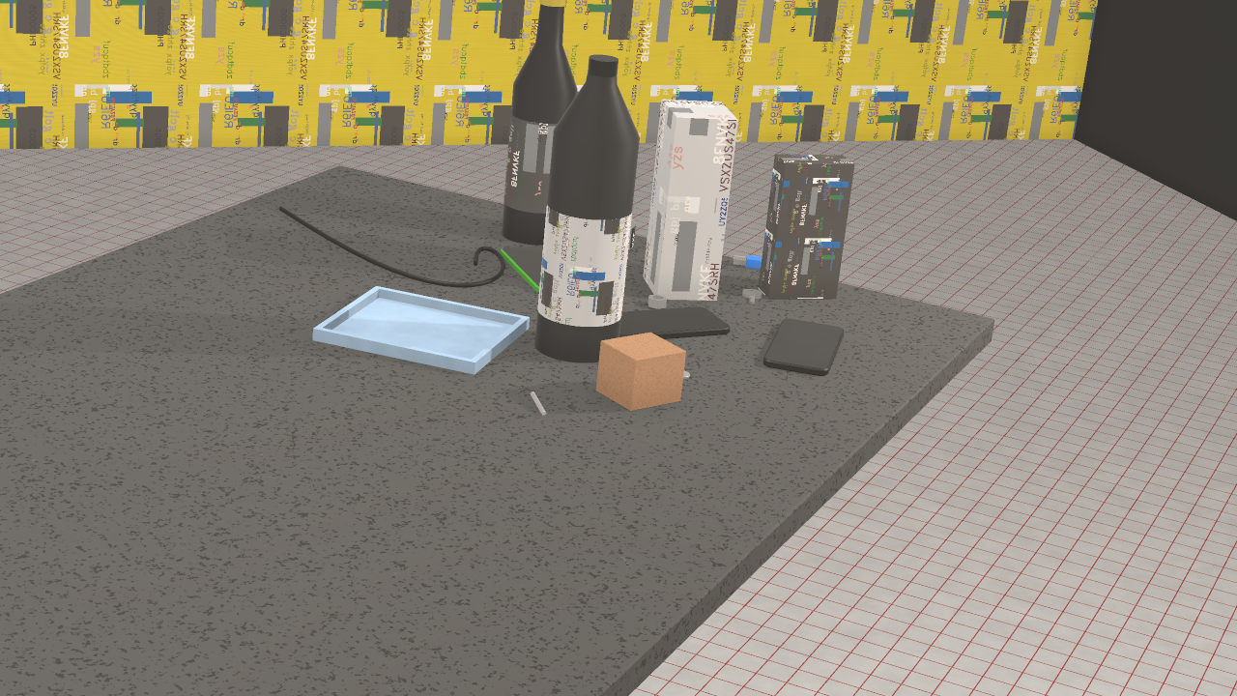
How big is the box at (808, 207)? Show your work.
Real span ≈ 16.9 cm
Edges: (797, 297), (815, 154)
Span in the image = √((815 - 797)² + (297 - 154)²) = 144 px
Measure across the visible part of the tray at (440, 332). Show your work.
Real span ≈ 18.9 cm
Edges: (336, 312), (507, 346)
Span in the image = √((507 - 336)² + (346 - 312)²) = 174 px
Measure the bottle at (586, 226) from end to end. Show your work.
Real span ≈ 31.7 cm
Edges: (573, 362), (604, 55)
Span in the image = √((604 - 573)² + (362 - 55)²) = 309 px
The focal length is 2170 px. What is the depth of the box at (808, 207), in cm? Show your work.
Depth = focal length × real span / span in the image = 2170 × 16.9 / 144 = 254.7 cm
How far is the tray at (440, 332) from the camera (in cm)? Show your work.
Depth = focal length × real span / span in the image = 2170 × 18.9 / 174 = 235.7 cm
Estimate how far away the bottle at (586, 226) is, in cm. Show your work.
Depth = focal length × real span / span in the image = 2170 × 31.7 / 309 = 222.6 cm
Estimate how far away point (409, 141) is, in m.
5.902
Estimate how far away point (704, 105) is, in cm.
243.9
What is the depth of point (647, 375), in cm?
212.9
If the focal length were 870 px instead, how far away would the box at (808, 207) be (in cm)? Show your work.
Depth = focal length × real span / span in the image = 870 × 16.9 / 144 = 102.1 cm
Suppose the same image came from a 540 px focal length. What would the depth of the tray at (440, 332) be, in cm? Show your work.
Depth = focal length × real span / span in the image = 540 × 18.9 / 174 = 58.7 cm
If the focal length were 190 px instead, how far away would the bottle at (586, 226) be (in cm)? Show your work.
Depth = focal length × real span / span in the image = 190 × 31.7 / 309 = 19.5 cm
